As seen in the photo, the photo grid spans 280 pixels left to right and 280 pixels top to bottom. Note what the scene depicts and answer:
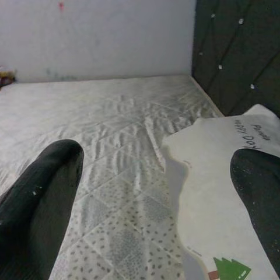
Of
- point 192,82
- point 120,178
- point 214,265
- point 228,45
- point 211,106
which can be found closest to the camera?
point 214,265

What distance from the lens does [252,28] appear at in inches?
27.82

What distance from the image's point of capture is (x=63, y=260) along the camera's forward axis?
47.1 cm

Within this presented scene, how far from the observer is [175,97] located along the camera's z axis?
1117 millimetres

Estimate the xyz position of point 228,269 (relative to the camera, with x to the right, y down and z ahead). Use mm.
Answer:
(123, 179, 323)

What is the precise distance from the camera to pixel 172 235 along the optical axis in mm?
517

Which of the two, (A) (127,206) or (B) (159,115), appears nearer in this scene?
(A) (127,206)

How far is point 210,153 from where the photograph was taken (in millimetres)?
497

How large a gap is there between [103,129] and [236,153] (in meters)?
0.82

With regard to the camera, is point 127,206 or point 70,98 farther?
point 70,98

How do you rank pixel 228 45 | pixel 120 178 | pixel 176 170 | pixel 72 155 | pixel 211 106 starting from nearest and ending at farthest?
pixel 72 155 < pixel 176 170 < pixel 120 178 < pixel 228 45 < pixel 211 106

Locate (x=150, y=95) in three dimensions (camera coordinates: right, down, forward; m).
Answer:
(0.050, -0.217, 1.150)

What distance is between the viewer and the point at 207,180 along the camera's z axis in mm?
443

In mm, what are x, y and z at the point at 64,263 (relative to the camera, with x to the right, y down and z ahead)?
(-148, 243, 467)

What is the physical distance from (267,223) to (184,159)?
0.46 meters

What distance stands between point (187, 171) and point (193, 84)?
0.85 metres

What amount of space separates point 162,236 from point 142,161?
261 millimetres

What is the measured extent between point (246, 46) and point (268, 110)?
24.3 cm

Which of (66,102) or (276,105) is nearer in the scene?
(276,105)

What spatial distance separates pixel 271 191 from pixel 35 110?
1.12 metres

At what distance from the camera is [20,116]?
101.4cm

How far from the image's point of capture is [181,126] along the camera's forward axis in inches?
35.43

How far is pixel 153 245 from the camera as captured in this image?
1.631 ft
